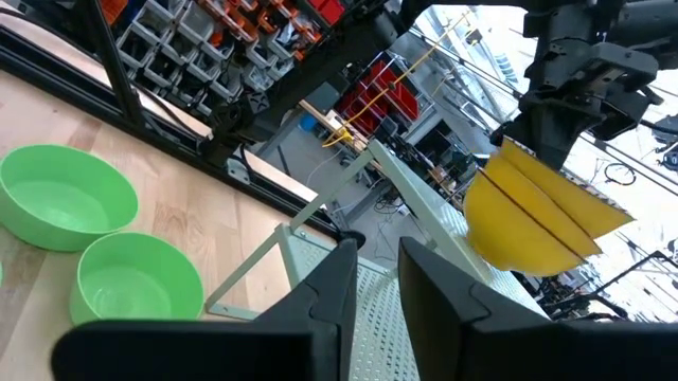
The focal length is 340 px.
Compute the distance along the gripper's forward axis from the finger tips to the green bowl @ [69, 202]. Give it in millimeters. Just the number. 246
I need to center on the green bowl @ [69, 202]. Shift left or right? left
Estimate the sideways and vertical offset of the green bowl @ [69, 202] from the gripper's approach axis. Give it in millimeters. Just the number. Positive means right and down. [-311, 87]
